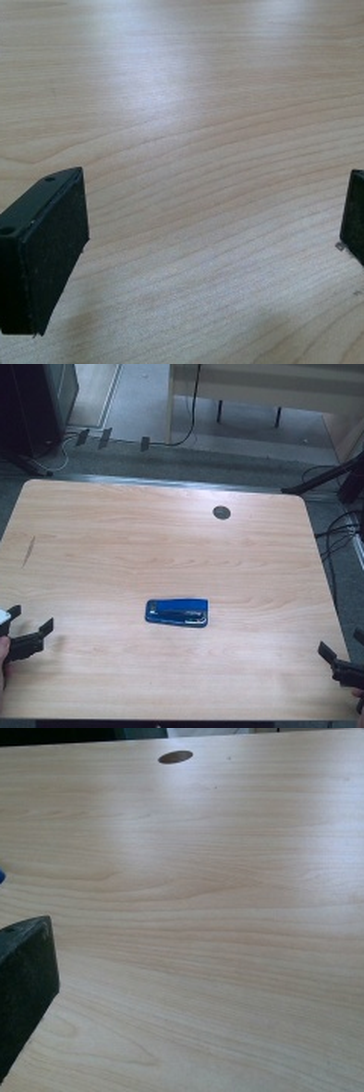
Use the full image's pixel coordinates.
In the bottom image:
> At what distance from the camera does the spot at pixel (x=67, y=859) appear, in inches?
About 12 in.
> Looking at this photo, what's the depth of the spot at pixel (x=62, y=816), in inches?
Looks like 15 in.
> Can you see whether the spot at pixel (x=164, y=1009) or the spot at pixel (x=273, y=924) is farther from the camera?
The farther one is the spot at pixel (x=273, y=924).
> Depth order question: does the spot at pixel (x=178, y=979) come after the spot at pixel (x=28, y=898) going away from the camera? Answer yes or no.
no
